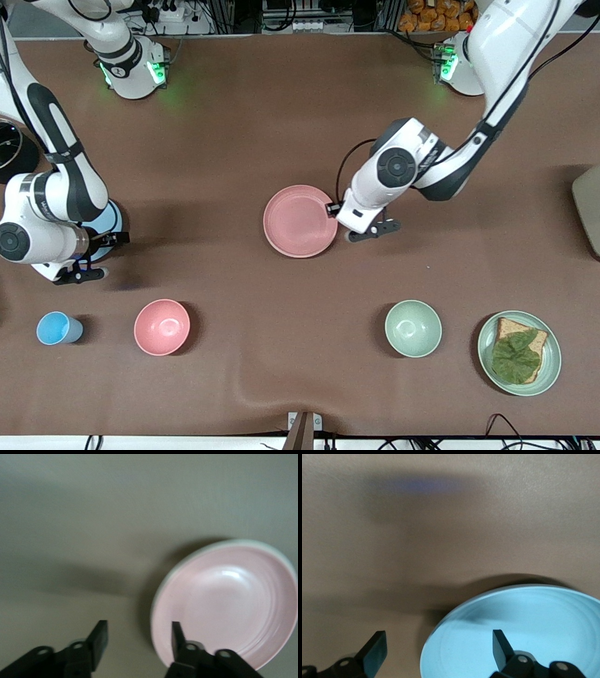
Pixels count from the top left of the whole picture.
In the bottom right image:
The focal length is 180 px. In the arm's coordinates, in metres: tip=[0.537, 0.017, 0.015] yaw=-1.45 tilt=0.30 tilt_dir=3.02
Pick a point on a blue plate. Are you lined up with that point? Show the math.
Blue plate: pixel (521, 631)
Where the gripper would land: (441, 624)
Gap right in the image: about 0.079 m
Gap up in the image: about -0.012 m
Image right, in the arm's axes = (cos(yaw), sin(yaw)) = (cos(-1.45), sin(-1.45)) = (0.121, -0.993)
Image up, in the arm's axes = (-sin(yaw), cos(yaw)) = (0.993, 0.121)
Move = gap right * image right + gap up * image up = 0.079 * (0.121, -0.993) + (-0.012) * (0.993, 0.121) = (-0.002, -0.080) m
Goal = tip + move = (0.537, 0.017) + (-0.002, -0.080) = (0.535, -0.063) m
Length of the move = sqrt((-0.002)^2 + (-0.080)^2) = 0.080 m
Lined up (within 0.02 m)? 0.080 >= 0.02, so no
